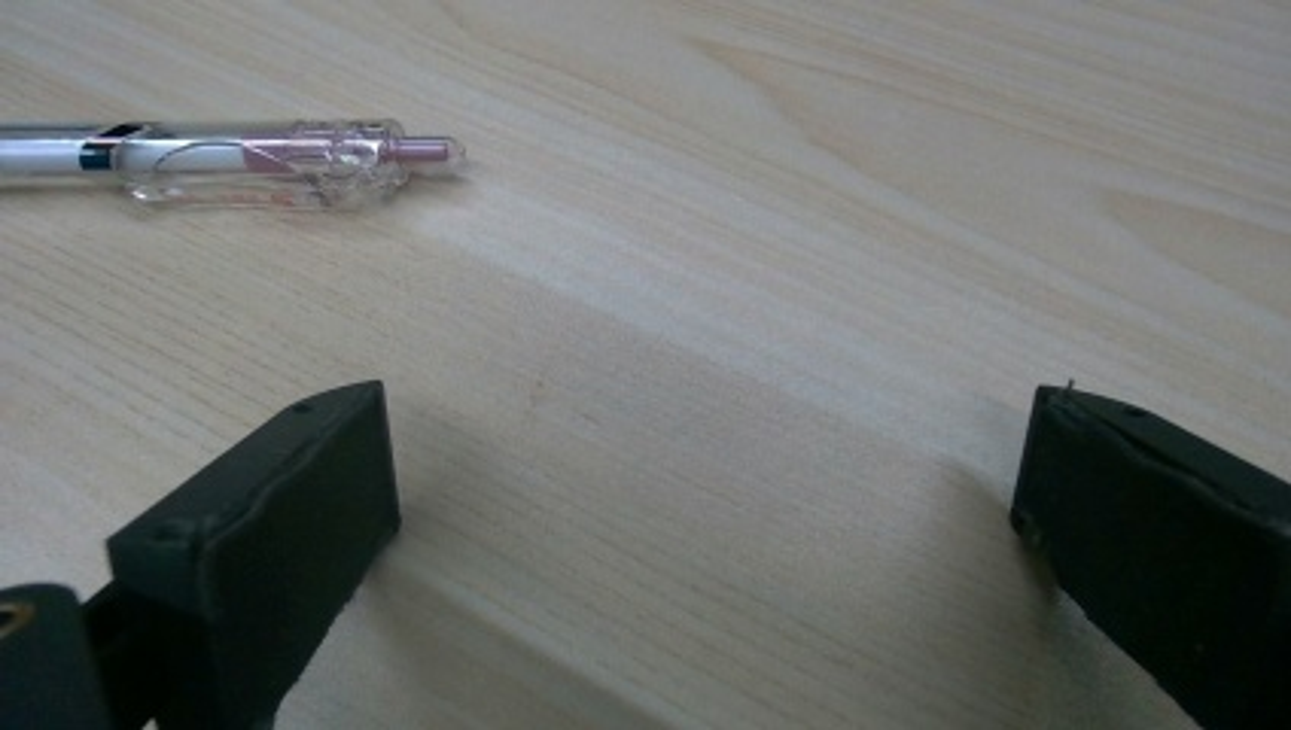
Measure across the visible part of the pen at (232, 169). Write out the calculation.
True size ≈ 1.4 cm
Endpoints: (232, 124), (233, 203)
Size in the image = sqrt((233 - 232)^2 + (203 - 124)^2) = 79 px
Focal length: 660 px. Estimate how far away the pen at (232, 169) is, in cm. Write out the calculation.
Depth = focal length * true size / size in the image = 660 * 1.4 / 79 = 11.7 cm
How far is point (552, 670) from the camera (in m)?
0.09
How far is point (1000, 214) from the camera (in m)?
0.12
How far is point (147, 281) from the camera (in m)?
0.12
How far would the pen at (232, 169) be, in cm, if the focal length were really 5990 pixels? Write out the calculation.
Depth = focal length * true size / size in the image = 5990 * 1.4 / 79 = 106.2 cm
